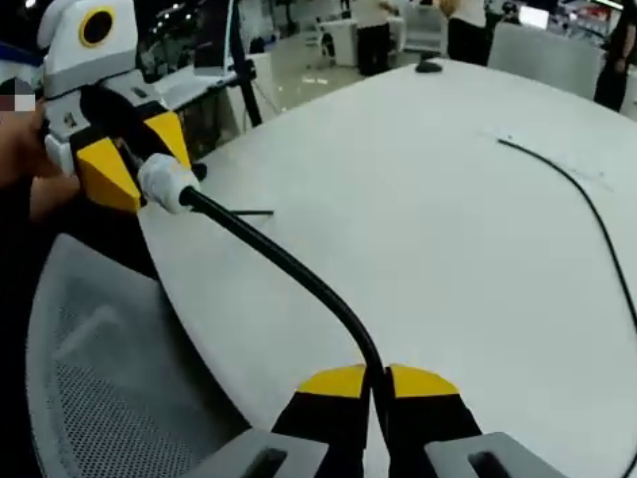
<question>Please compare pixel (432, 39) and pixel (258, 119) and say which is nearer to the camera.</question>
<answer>pixel (258, 119)</answer>
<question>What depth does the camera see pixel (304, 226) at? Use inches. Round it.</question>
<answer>15</answer>
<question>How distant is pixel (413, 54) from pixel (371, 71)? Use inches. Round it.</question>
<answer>25</answer>
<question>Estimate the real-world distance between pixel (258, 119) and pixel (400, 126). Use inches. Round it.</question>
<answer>18</answer>
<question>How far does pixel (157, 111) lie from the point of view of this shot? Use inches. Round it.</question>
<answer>5</answer>
